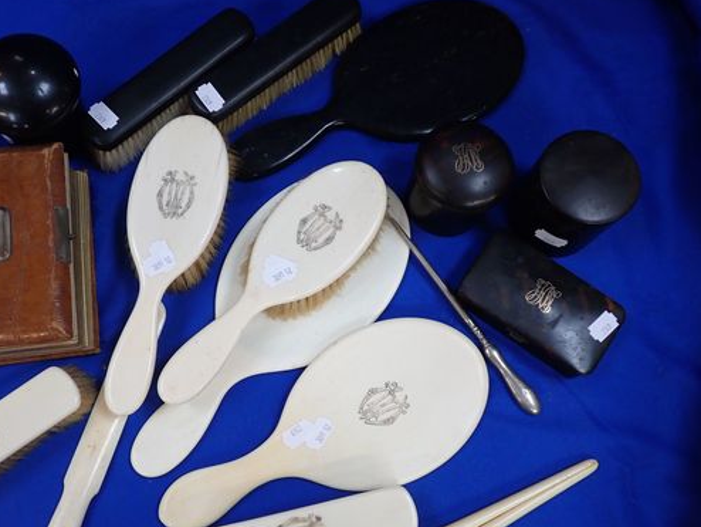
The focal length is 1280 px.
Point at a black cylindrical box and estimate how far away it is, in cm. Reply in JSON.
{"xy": [575, 192], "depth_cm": 89.4}
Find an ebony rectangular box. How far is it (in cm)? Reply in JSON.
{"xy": [541, 306], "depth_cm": 94.4}
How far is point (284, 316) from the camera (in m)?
0.961
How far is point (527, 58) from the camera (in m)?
1.040
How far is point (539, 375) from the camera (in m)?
0.974
